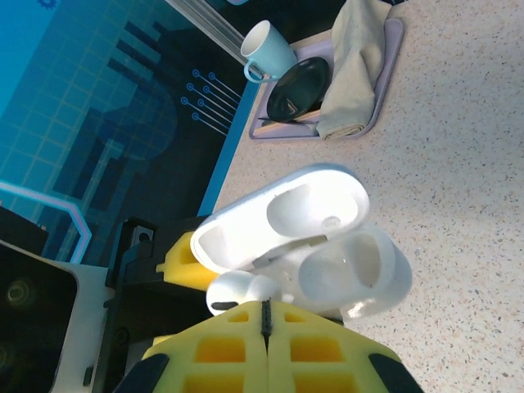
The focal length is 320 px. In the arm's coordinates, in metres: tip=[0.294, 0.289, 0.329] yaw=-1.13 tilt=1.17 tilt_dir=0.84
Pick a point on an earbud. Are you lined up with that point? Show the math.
Earbud: pixel (241, 291)
Where the gripper would land if lowered straight down: (506, 370)
Gap right in the image ≈ -0.009 m
Gap up in the image ≈ 0.010 m
Image right, in the arm's axes = (cos(yaw), sin(yaw)) = (cos(-1.13), sin(-1.13)) = (0.427, -0.904)
Image up, in the arm's axes = (-sin(yaw), cos(yaw)) = (0.904, 0.427)
Move = gap right · image right + gap up · image up = -0.009 · (0.427, -0.904) + 0.010 · (0.904, 0.427) = (0.005, 0.012) m
Goal = tip + move = (0.294, 0.289) + (0.005, 0.012) = (0.299, 0.301) m
Distance to move = √(0.005² + 0.012²) = 0.013 m
Lined up (within 0.02 m)? 0.013 < 0.02, so yes
